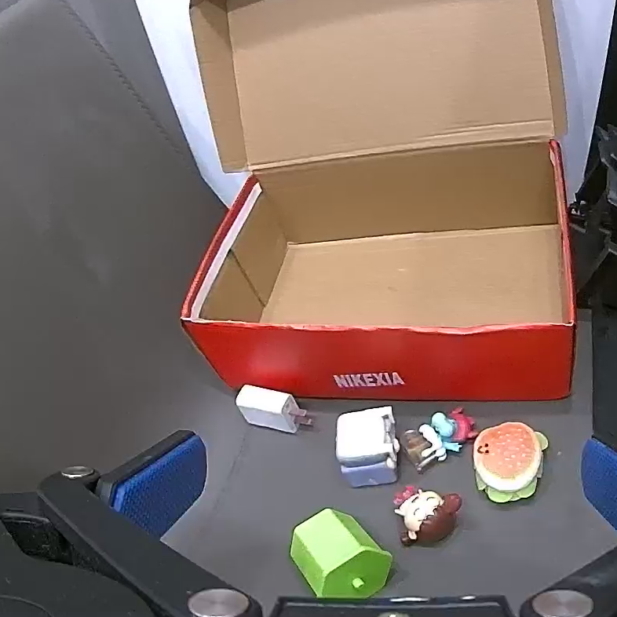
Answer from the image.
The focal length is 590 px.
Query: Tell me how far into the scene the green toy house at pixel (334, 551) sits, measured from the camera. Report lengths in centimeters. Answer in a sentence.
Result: The z-distance from the camera to the green toy house at pixel (334, 551) is 34.4 centimeters.
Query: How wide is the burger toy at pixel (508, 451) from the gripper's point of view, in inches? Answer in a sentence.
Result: A grasp on the burger toy at pixel (508, 451) requires a jaw opening of about 1.9 inches.
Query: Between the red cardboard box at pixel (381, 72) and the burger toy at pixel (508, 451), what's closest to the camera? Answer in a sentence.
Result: Between the red cardboard box at pixel (381, 72) and the burger toy at pixel (508, 451), the one closer to the camera is the burger toy.
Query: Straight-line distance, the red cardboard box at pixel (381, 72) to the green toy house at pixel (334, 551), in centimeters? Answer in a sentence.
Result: Measured in 3D, the distance from the red cardboard box at pixel (381, 72) to the green toy house at pixel (334, 551) is 41.1 centimeters.
